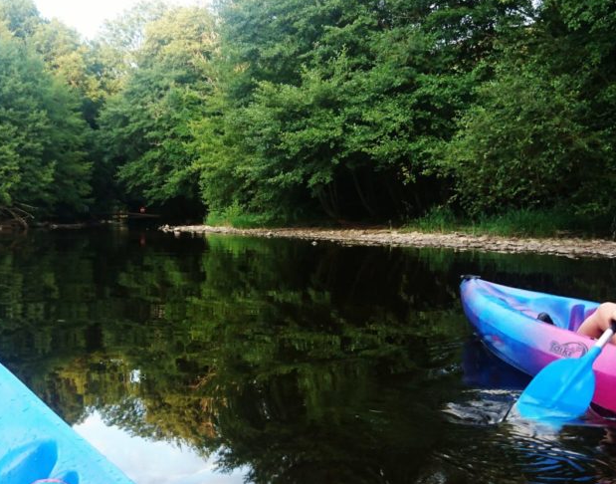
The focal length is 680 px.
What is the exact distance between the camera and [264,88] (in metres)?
18.6

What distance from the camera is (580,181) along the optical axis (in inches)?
516

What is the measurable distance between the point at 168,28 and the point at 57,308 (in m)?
25.5

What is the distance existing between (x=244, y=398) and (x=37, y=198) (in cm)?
2550

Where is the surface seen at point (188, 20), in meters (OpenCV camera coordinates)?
(-5.07, -9.29, 28.84)

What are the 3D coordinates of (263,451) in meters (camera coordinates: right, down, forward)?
(-0.19, 0.88, 2.84)

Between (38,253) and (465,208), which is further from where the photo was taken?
(465,208)

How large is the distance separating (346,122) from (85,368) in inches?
549

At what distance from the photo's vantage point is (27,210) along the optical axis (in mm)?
26071

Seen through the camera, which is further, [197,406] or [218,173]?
[218,173]

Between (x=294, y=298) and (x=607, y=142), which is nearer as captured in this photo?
(x=294, y=298)

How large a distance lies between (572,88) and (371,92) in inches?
211

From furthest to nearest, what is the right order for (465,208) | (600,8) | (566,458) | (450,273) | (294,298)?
(465,208), (600,8), (450,273), (294,298), (566,458)

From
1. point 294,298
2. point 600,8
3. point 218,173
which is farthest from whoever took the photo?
point 218,173

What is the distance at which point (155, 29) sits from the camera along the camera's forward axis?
29.7 m

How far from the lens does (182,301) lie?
22.4 ft

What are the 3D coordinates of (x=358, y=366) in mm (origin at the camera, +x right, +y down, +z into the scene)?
(307, 774, 4230)

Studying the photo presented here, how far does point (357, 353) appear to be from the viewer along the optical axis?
460cm

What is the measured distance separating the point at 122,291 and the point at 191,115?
20.1 m

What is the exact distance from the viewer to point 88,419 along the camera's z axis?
10.5 feet

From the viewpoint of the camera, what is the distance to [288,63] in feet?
63.8

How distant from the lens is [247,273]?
30.6 feet

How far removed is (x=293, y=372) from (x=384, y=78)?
13682 mm
